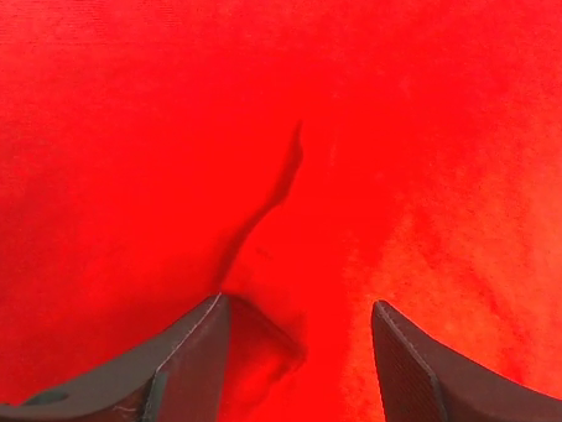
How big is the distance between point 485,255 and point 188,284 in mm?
123

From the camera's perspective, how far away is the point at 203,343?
11.1cm

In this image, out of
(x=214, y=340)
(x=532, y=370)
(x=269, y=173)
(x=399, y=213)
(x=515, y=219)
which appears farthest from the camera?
(x=532, y=370)

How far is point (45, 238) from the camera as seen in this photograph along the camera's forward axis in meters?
0.135

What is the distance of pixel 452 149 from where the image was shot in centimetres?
18.3

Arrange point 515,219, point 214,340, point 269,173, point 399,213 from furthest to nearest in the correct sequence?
point 515,219, point 399,213, point 269,173, point 214,340

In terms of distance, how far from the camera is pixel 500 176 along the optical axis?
19.4 cm

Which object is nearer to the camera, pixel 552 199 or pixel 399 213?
pixel 399 213

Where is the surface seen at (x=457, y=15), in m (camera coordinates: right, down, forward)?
(0.062, -0.069, 0.173)

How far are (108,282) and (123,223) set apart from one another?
0.060ft

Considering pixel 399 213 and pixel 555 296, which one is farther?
pixel 555 296

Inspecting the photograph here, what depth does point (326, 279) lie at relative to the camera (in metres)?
0.172

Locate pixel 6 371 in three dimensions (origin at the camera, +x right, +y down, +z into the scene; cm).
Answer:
(-7.8, 4.6, 13.8)

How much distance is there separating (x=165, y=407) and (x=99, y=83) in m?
0.090

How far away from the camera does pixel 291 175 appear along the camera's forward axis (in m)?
0.161

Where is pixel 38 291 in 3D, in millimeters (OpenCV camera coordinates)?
(-68, 23, 137)

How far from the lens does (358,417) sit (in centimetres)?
18.8

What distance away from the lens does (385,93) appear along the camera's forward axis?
168 millimetres

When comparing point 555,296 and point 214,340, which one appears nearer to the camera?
point 214,340

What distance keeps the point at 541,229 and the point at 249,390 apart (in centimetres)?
14.4

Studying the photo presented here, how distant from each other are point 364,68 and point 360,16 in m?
0.016

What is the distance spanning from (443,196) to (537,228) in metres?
0.057

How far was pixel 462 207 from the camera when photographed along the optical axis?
18.9 centimetres
